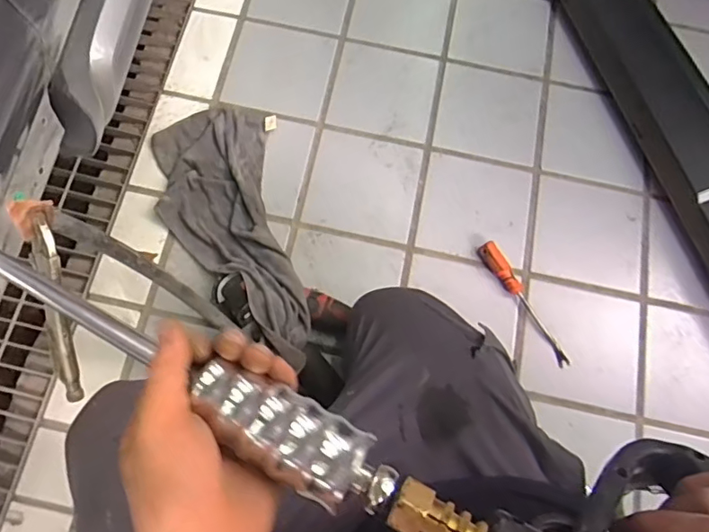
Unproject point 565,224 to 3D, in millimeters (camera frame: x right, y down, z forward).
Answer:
(410, -81, 1057)

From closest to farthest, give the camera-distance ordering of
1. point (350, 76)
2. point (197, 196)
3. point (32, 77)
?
point (32, 77) → point (197, 196) → point (350, 76)

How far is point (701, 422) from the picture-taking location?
0.893m

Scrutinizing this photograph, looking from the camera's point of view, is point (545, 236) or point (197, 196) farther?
point (545, 236)

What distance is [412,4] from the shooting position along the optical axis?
116.1 centimetres

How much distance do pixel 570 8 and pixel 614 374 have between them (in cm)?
73.6

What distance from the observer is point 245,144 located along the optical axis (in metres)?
0.998

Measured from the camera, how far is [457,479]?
547 mm

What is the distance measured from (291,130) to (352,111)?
5.11 inches

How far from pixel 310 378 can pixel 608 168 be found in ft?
2.523

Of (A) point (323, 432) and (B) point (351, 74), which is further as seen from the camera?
(B) point (351, 74)

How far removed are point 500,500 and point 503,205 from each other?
2.012 feet

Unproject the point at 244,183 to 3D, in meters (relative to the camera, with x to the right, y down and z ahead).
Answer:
(-0.201, -0.150, 0.956)

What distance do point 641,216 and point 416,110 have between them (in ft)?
1.530

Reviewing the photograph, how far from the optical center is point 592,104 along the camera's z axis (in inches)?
43.43

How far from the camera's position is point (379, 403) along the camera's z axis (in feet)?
1.919

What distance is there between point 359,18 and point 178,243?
2.026ft

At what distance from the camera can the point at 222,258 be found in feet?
3.013

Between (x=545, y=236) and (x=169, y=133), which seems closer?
(x=169, y=133)

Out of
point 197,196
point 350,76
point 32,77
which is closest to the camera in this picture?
point 32,77

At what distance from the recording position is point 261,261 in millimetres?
911

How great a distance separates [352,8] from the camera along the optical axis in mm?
1134

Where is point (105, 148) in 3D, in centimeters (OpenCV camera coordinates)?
(-48.0, -22.6, 99.2)
